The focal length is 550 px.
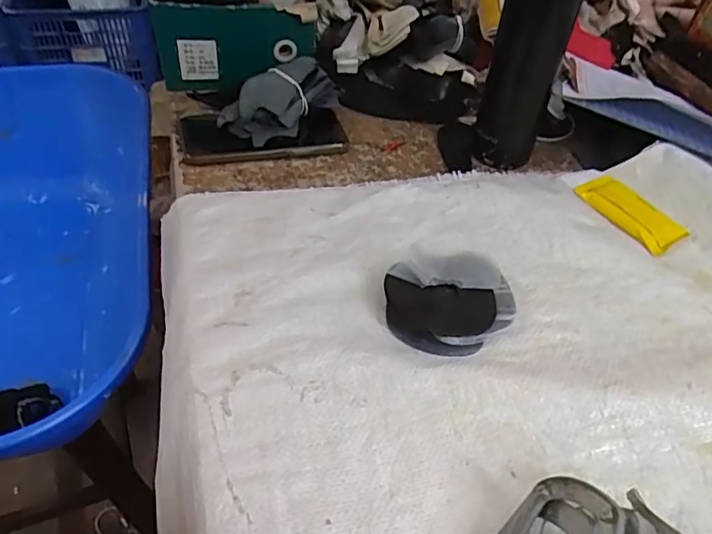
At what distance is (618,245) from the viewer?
495mm

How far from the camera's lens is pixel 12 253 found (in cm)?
76.9

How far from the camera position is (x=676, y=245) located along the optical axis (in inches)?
19.85

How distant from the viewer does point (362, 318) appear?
1.352ft

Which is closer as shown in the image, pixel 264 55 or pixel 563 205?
pixel 563 205

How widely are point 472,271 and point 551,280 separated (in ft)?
0.277

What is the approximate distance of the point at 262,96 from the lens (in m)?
0.541

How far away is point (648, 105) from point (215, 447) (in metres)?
0.531

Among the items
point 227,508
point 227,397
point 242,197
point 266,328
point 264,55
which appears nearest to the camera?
point 227,508

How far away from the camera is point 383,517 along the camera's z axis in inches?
12.31

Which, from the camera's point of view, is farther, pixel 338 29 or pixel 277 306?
pixel 338 29

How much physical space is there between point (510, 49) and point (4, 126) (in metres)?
0.715

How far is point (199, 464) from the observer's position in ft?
1.071

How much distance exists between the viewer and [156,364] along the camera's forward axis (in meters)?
1.243

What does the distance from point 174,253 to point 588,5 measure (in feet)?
1.912

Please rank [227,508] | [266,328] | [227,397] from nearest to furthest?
[227,508], [227,397], [266,328]

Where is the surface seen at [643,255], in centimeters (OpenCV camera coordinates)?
(25.6, -1.0, 48.9)

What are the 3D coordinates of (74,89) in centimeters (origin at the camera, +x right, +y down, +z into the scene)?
(-39.7, -25.2, 77.5)

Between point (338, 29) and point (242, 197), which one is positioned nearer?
point (242, 197)

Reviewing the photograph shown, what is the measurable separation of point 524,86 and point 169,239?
36.3 centimetres

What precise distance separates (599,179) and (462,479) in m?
0.368

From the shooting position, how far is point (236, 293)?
41.3 centimetres

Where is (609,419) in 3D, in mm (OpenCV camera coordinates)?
(167, 100, 361)
